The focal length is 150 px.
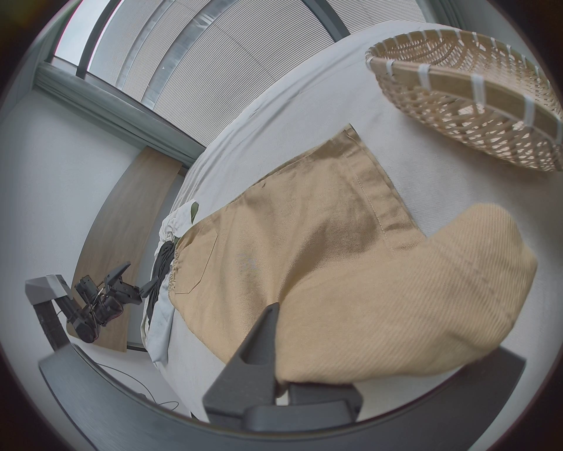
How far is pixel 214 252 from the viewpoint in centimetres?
21.3

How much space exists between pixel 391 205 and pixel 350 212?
3.0cm

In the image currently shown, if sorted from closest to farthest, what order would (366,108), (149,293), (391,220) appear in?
(391,220) → (366,108) → (149,293)

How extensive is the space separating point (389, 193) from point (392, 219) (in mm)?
22

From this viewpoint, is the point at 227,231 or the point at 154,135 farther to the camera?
the point at 154,135

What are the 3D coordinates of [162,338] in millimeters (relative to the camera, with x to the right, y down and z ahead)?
(-342, 325, 304)

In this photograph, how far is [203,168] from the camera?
0.737 meters

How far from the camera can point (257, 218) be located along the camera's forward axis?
6.89 inches

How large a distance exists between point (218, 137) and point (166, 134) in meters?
0.481

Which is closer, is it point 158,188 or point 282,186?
point 282,186

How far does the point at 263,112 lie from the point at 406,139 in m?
0.519

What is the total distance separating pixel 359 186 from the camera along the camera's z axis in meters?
0.113

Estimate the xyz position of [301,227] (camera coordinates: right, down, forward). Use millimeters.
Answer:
(17, 1, 128)

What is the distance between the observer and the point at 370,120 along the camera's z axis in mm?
157

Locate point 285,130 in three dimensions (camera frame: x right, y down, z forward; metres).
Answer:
(0.010, -0.209, 0.298)

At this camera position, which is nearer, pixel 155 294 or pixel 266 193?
pixel 266 193

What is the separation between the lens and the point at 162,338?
1.002 ft

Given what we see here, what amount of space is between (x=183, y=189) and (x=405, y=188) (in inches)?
46.99

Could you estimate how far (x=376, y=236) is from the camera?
9.2 cm

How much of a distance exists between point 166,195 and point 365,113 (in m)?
1.357

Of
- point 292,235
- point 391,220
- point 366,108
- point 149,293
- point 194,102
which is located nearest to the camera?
point 391,220

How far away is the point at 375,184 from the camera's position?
105 mm

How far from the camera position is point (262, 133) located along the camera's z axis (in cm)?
37.4
